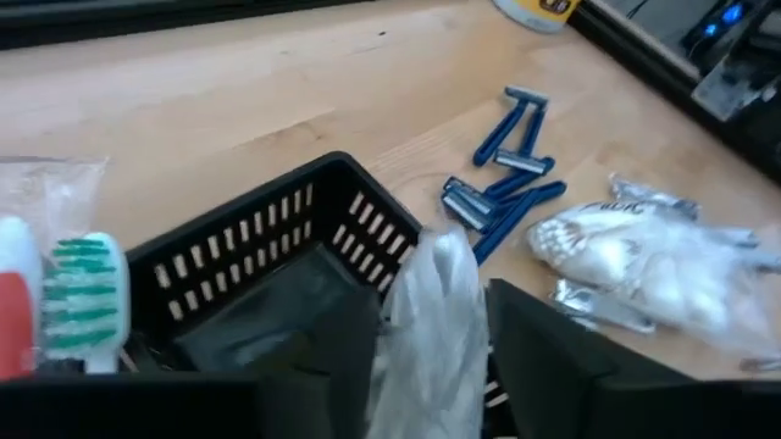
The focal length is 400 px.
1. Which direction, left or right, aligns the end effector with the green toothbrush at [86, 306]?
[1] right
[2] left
2
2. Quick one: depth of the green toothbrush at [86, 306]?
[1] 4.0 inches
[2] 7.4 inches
1
